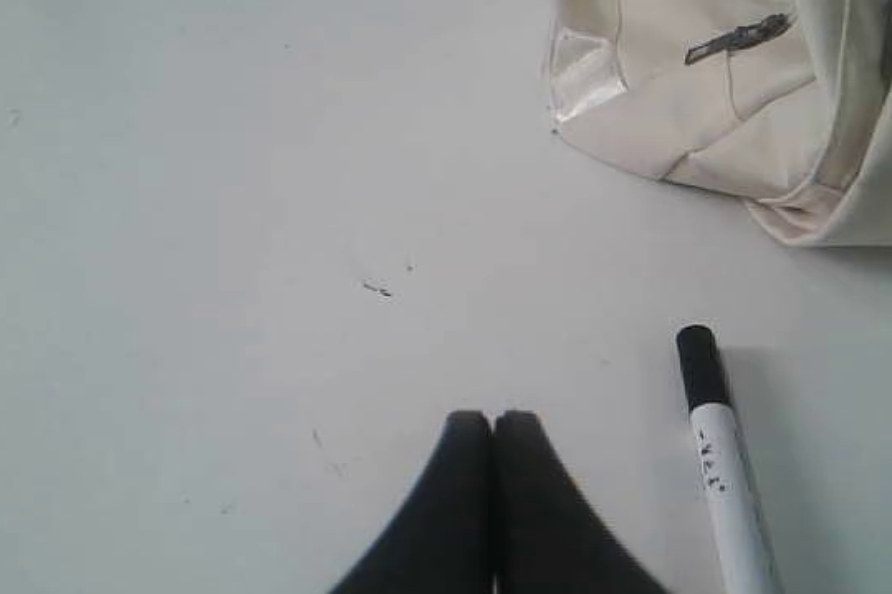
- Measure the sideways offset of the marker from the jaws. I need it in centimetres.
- 6.5 centimeters right
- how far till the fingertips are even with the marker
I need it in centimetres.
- 8.0 centimeters
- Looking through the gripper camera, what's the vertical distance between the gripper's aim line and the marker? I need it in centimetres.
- 7.0 centimeters down
